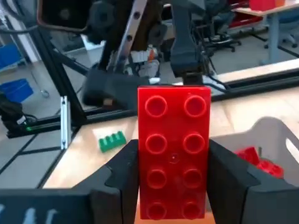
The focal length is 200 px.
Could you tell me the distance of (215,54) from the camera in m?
3.347

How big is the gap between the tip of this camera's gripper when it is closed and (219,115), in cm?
41.0

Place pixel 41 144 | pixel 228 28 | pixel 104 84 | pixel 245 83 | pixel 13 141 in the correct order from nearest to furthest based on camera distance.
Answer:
pixel 104 84, pixel 245 83, pixel 41 144, pixel 13 141, pixel 228 28

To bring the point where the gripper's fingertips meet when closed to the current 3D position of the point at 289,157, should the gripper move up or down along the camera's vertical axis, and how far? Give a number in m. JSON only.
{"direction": "down", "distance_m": 0.043}

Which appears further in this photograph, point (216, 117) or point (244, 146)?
point (216, 117)

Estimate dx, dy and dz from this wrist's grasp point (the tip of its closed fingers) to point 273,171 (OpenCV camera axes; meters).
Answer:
(0.170, 0.067, 0.182)

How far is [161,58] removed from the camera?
12.574 ft

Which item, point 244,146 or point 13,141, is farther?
point 13,141

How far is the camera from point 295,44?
10.023 feet

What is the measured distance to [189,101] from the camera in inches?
3.49

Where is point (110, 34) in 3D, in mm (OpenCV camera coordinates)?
(-36, -71, 183)

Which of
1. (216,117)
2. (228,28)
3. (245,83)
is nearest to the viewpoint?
(216,117)

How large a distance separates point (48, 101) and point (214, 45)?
3.002 metres

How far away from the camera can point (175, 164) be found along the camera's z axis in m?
0.092

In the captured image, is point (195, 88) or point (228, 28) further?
point (228, 28)

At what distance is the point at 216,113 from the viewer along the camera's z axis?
0.498 meters

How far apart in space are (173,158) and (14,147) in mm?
2951

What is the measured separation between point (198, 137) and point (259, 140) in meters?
0.290

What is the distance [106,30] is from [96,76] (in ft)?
0.139

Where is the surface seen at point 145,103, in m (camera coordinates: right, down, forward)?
(-0.002, -0.004, 0.089)

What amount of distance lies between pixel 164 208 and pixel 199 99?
5.3 centimetres

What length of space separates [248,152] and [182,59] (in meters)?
0.270

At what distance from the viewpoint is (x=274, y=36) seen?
2.161 m

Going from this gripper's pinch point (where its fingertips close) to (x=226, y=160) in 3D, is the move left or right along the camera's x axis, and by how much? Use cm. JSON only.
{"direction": "right", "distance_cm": 2.0}

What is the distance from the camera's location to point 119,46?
0.188 m

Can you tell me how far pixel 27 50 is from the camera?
4457 millimetres

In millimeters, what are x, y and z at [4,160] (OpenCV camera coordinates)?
(-1639, 553, 2243)
